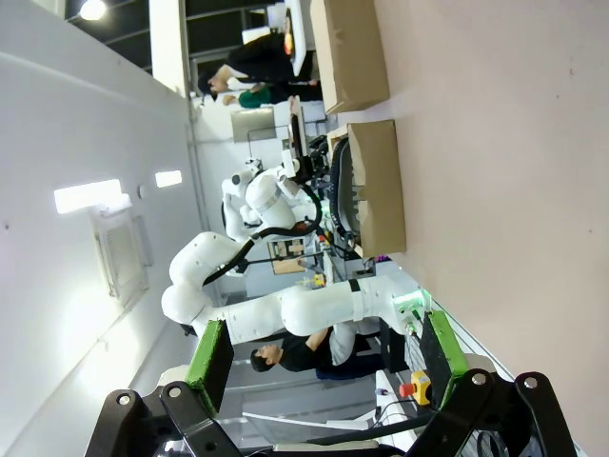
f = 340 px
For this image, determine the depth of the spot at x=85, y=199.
2310 mm
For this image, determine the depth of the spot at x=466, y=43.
304 mm
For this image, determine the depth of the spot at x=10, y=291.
1380 mm
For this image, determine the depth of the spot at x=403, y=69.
487 mm
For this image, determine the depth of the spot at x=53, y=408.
1485 mm
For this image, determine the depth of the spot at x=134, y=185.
3264 mm
